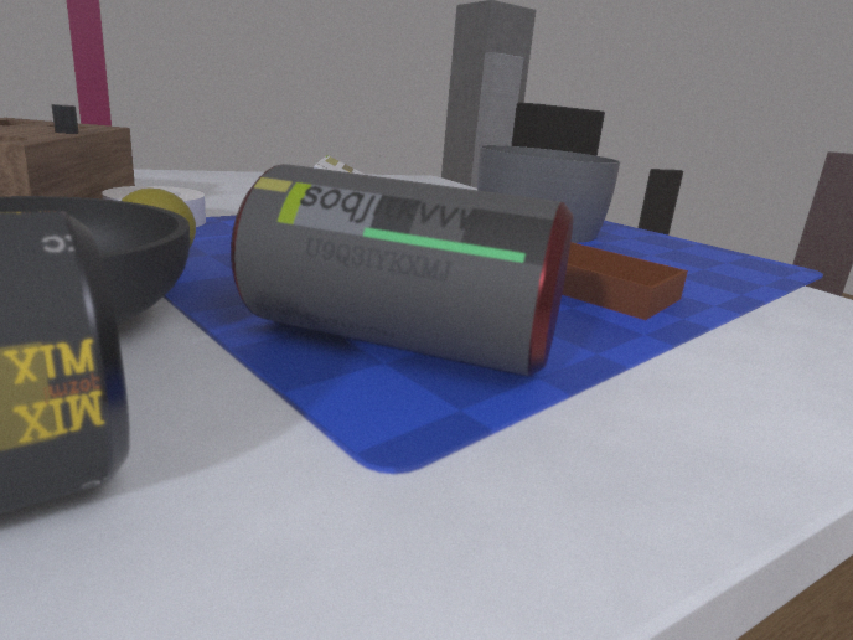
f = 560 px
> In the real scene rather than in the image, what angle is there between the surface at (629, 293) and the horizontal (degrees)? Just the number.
90
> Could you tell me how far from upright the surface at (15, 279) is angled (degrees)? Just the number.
50
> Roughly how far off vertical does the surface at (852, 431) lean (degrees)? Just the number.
90
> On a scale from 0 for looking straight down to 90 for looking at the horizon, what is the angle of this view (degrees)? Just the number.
69
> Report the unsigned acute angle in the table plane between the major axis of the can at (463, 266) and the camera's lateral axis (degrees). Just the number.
18
